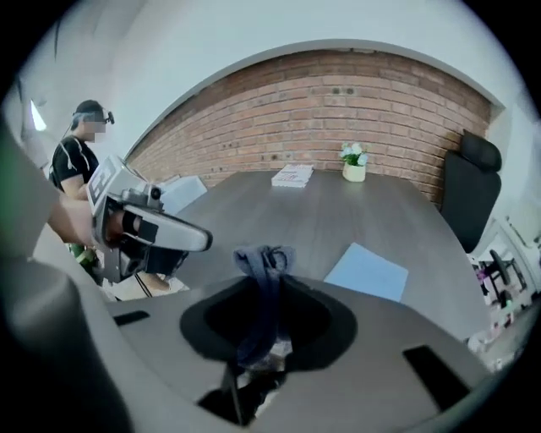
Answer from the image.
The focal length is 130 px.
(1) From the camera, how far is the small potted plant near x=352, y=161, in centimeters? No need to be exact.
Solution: roughly 52 centimeters
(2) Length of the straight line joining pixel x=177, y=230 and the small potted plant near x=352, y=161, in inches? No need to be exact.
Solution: roughly 27 inches
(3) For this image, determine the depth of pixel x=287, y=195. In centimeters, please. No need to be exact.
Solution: roughly 54 centimeters
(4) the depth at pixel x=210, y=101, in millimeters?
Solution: roughly 695 millimeters
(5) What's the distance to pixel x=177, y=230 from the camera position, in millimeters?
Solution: roughly 116 millimeters
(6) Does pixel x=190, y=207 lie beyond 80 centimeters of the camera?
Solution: no
